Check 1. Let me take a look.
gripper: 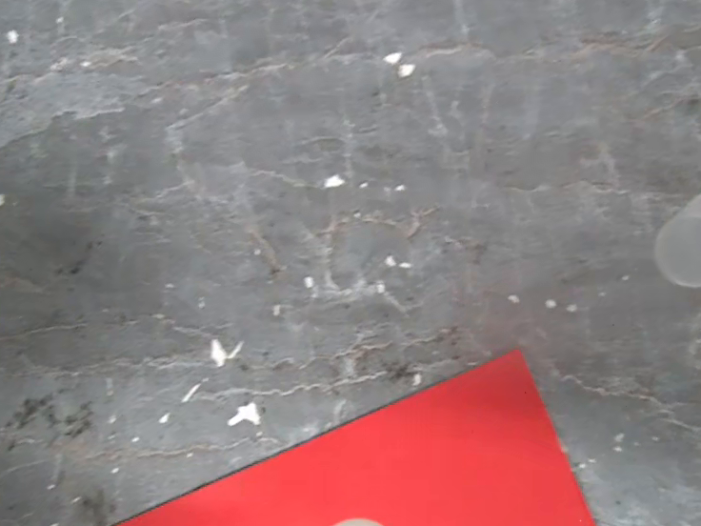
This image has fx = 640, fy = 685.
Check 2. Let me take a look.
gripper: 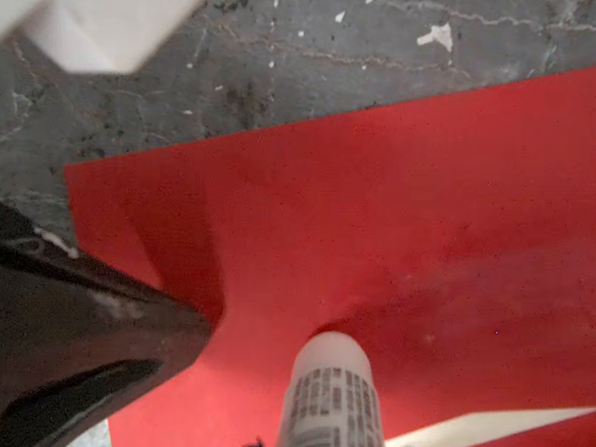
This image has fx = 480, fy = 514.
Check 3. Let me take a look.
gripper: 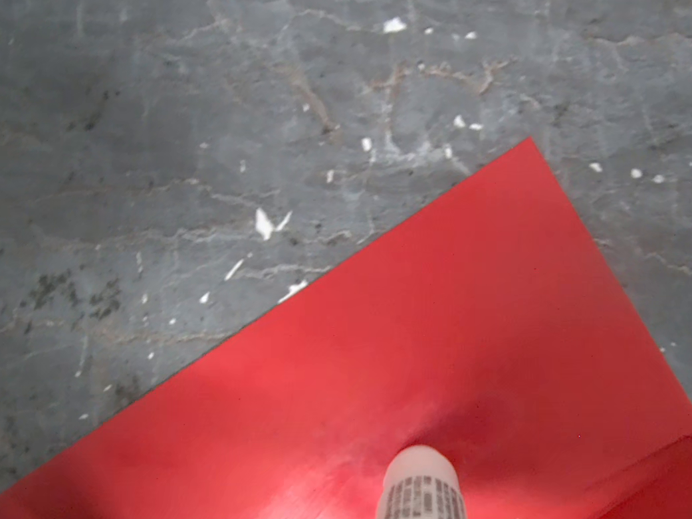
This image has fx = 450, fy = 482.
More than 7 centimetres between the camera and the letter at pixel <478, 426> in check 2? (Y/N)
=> Y
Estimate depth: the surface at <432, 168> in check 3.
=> 15.1 centimetres
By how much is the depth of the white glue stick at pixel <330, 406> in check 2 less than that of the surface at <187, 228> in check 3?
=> 5.9 centimetres
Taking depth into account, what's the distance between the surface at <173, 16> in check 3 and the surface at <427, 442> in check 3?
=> 16.0 centimetres
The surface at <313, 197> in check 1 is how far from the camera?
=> 25.4 centimetres
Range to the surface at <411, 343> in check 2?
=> 14.6 centimetres
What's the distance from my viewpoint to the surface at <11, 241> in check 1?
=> 26.2 centimetres
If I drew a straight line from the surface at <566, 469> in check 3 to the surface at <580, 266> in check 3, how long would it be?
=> 6.2 centimetres
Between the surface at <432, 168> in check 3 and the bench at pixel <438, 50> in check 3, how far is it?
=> 3.8 centimetres
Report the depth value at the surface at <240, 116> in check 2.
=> 14.7 centimetres
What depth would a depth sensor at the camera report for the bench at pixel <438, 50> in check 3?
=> 15.5 centimetres
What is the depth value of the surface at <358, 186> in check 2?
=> 14.5 centimetres
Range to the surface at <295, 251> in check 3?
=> 15.6 centimetres
